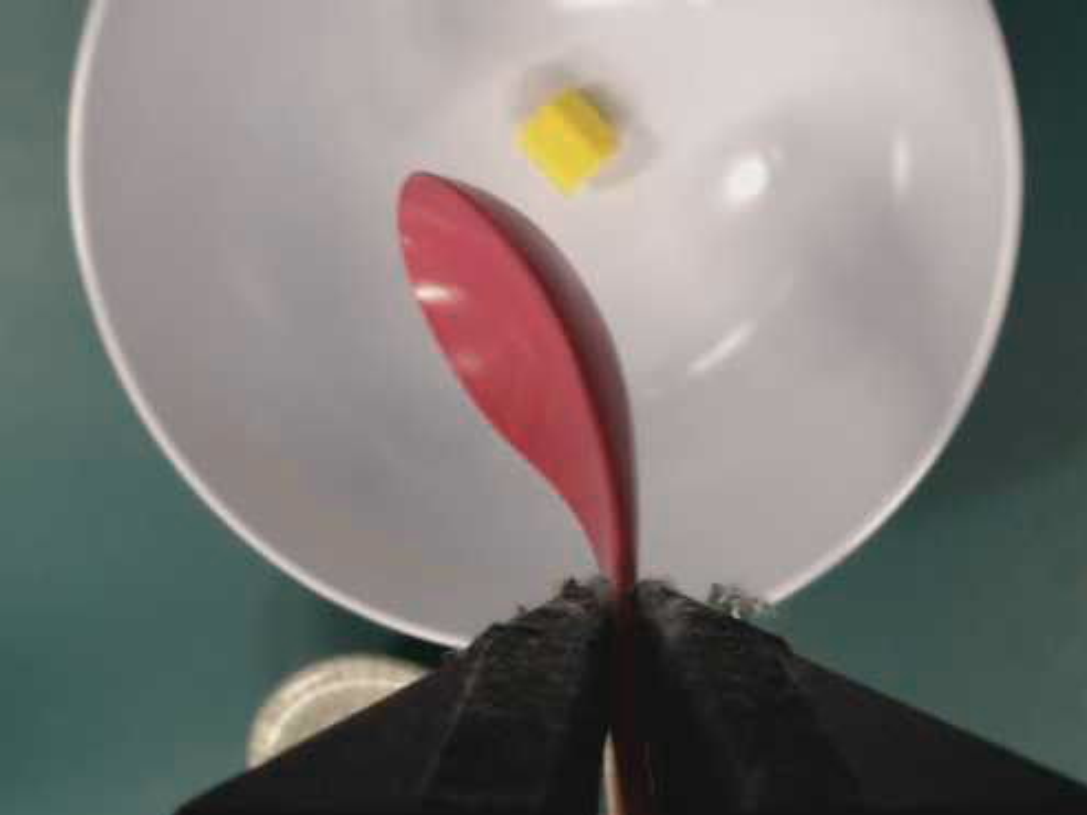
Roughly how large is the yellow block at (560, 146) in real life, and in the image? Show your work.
True span ≈ 1.5 cm
Opposite edges: (539, 168), (598, 109)
Span in pixels = √((598 − 539)² + (168 − 109)²) = 83 px
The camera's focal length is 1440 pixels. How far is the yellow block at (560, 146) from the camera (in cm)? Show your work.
Depth = focal length × true span / span in pixels = 1440 × 1.5 / 83 = 26.0 cm
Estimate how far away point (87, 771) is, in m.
0.384
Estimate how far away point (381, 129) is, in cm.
27.3
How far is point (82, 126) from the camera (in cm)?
23.1
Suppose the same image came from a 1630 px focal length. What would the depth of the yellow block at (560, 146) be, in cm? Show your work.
Depth = focal length × true span / span in pixels = 1630 × 1.5 / 83 = 29.5 cm
